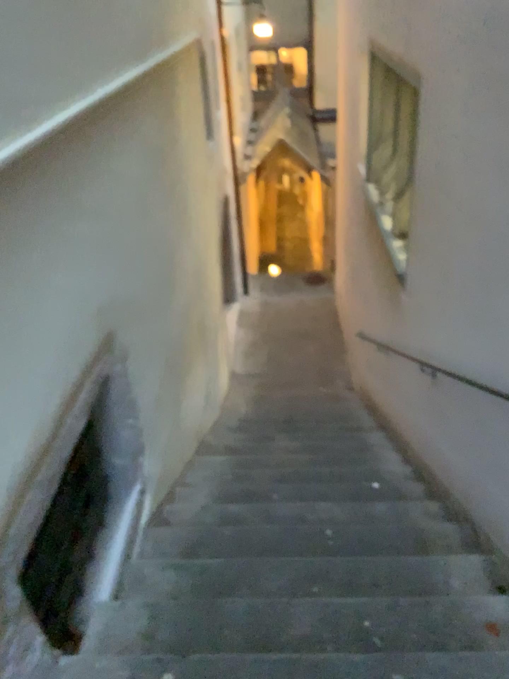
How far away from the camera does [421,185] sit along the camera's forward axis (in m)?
3.52

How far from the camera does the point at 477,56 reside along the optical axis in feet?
8.00

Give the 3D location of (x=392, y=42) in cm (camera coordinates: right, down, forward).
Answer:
(104, -217, 429)

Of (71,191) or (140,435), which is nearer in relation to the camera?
(71,191)

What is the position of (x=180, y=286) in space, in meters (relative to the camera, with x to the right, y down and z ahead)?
(-0.50, -0.31, 3.89)

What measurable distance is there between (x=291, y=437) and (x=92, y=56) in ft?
11.4

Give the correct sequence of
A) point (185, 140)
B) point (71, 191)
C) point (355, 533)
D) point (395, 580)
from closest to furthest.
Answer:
point (71, 191) → point (395, 580) → point (355, 533) → point (185, 140)

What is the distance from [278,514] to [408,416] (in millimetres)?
1559

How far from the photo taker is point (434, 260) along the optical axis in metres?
3.26

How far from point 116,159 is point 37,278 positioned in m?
1.02

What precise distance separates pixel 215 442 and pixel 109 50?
3313 mm

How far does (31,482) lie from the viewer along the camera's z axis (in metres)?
1.68

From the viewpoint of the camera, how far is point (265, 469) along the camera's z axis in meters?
4.07

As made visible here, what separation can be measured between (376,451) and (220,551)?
2002 mm

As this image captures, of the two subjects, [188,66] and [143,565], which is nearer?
[143,565]

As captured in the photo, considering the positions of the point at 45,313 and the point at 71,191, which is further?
the point at 71,191

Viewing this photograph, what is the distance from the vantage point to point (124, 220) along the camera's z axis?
2668 mm

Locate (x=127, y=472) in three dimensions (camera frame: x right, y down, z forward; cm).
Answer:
(-61, 68, 278)

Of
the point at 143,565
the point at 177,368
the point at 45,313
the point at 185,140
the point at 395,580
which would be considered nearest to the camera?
the point at 45,313

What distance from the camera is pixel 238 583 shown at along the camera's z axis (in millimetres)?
2424

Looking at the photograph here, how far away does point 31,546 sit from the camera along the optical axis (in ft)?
6.20

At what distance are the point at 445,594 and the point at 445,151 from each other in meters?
2.11

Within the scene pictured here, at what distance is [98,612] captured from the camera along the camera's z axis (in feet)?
7.35
